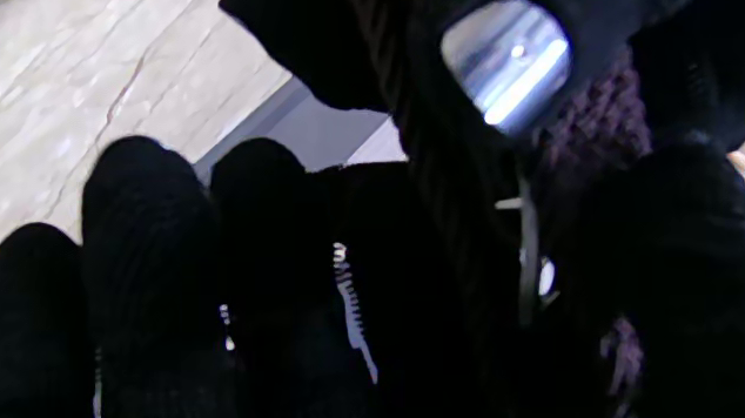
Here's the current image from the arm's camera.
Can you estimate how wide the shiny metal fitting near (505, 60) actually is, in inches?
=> 0.5 inches
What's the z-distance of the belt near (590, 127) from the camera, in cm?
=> 8.9 centimetres
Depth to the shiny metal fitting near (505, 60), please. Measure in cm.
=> 7.7 centimetres
